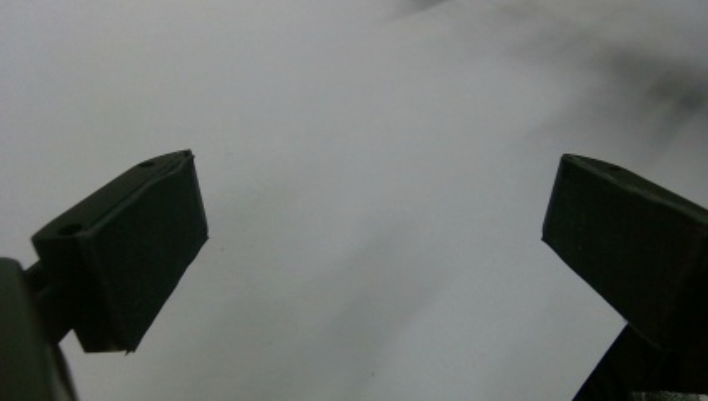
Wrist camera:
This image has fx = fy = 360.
Depth-wise, which is further back, the point at (274, 301) or the point at (96, 65)?
the point at (96, 65)

Say which is nearer to the lens: the point at (568, 126) or the point at (294, 149).
the point at (294, 149)

camera to the point at (182, 204) distance pls
Spell it out.
three inches

At what distance from the camera does the point at (288, 263) appear? Spell it out.
seven inches

